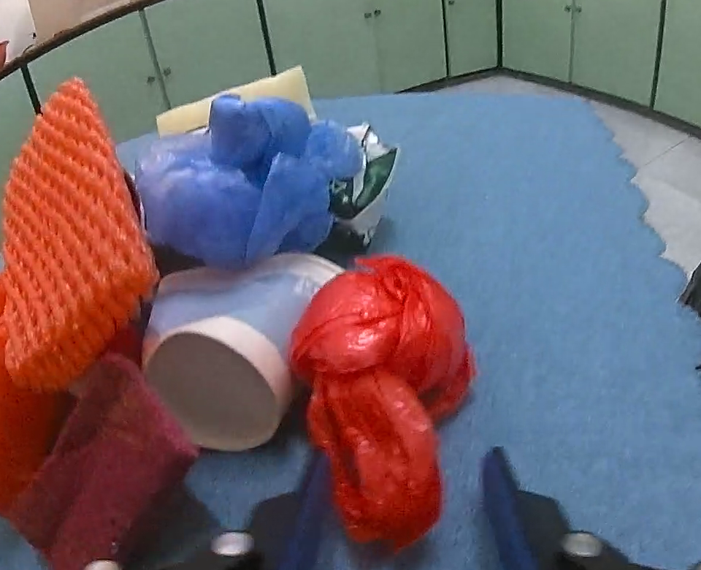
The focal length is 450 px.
How far away from the viewer does the blue-clothed table @ <553, 224> sit? It's roughly 8.7 inches from the lens.
Determine whether the blue plastic bag @ <231, 188> or the dark red packet @ <107, 458> is closer to the camera. The dark red packet is nearer.
Straight-line distance, the dark red packet @ <107, 458> to the green-white wrapper @ <370, 188>? About 6.5 inches apart.
